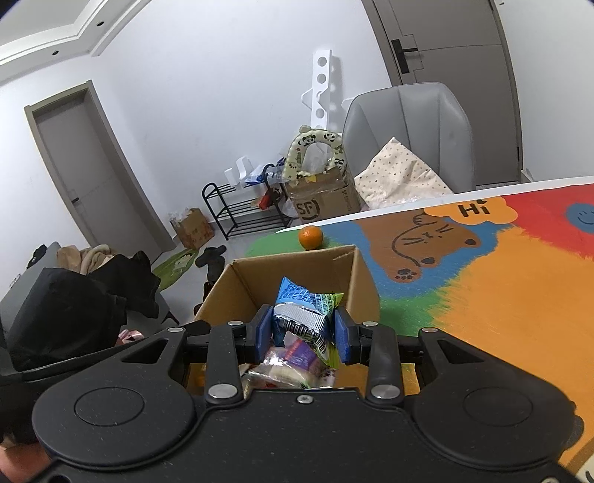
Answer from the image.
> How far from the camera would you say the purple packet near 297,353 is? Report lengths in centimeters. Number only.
22.5
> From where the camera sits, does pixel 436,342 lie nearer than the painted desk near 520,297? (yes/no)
Yes
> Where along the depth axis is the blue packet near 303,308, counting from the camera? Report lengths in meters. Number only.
0.134
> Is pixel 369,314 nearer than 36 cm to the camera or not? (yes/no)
Yes
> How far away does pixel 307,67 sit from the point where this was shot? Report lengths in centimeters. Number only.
155.5
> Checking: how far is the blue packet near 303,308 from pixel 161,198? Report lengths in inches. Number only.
112.9
